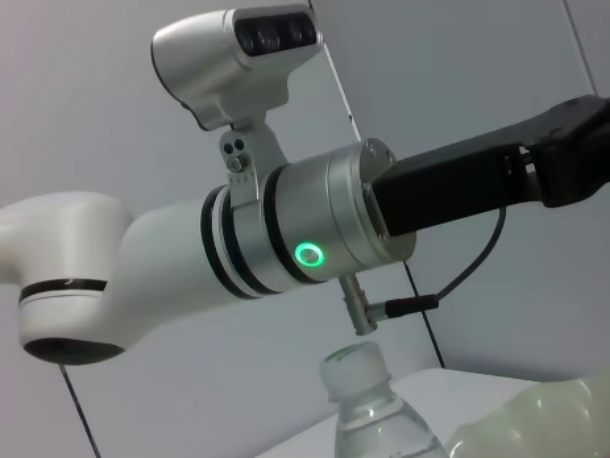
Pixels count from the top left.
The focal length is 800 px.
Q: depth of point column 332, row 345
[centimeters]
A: 94.4 cm
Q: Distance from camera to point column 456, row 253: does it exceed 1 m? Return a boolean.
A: False
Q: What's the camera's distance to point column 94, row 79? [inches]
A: 34.4 in
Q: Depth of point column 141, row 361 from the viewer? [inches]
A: 34.4 in
